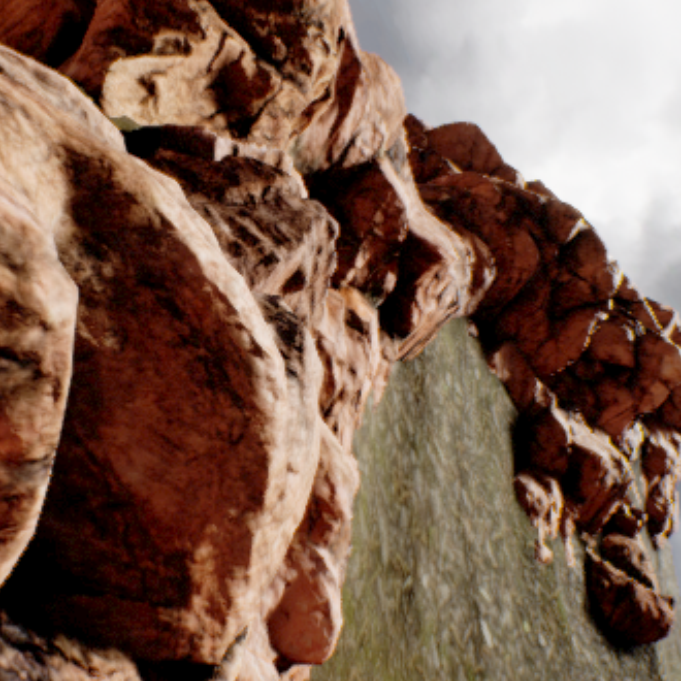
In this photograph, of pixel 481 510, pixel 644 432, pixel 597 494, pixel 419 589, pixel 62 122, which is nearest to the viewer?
pixel 62 122

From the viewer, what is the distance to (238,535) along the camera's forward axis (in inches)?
227

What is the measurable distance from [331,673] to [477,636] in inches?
593

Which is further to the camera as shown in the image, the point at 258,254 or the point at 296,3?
the point at 296,3

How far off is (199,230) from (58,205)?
1.73 metres

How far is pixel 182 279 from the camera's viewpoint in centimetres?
550

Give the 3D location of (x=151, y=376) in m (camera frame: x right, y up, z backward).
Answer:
(-1.59, -0.30, -5.33)

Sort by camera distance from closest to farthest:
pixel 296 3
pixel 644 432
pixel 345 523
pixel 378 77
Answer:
pixel 296 3
pixel 345 523
pixel 378 77
pixel 644 432

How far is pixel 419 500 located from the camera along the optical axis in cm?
3407

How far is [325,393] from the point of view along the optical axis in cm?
2348

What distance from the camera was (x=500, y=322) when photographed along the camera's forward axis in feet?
173

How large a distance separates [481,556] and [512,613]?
4.94 meters

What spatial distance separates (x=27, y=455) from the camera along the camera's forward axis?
3.34 metres

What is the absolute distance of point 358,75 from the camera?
2493cm

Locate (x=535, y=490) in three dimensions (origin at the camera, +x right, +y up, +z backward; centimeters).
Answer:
(1332, -1055, -5112)

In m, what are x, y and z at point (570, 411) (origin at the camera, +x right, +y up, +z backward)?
(17.97, -5.61, -58.39)

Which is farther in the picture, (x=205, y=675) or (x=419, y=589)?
(x=419, y=589)

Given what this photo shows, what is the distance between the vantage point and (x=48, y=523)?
16.7ft

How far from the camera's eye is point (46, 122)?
5043 mm

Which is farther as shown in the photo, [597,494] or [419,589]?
[597,494]

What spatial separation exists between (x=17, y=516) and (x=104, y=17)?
1330cm

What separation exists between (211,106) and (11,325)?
1444 cm

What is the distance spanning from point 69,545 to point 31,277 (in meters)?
2.92
